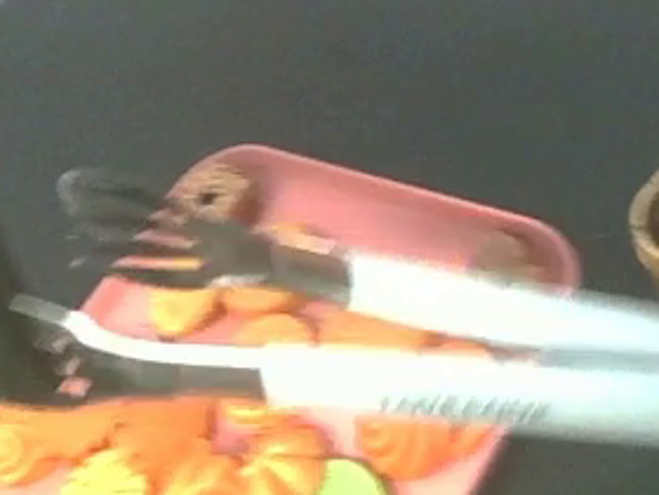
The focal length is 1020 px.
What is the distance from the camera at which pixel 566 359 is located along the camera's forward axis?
0.711 ft

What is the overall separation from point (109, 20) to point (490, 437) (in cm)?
42.8

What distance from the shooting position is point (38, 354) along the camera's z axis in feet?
0.89

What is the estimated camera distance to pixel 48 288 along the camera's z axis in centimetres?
52.8

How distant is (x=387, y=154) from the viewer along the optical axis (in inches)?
18.76

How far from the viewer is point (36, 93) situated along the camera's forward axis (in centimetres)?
65.3

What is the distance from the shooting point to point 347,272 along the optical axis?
23.0 cm

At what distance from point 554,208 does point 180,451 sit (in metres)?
0.18

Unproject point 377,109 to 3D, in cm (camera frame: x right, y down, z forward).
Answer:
(2.4, -6.8, 49.7)

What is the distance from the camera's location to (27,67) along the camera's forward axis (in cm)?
67.8

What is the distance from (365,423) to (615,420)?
174 millimetres

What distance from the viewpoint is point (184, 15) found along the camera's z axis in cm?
62.9

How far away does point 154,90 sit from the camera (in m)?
0.59

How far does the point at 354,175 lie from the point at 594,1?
0.471 ft

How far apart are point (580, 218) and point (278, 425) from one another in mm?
143

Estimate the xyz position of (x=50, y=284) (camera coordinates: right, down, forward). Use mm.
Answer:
(-143, 18, 529)

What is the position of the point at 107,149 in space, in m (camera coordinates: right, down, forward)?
(-0.126, -0.056, 0.578)
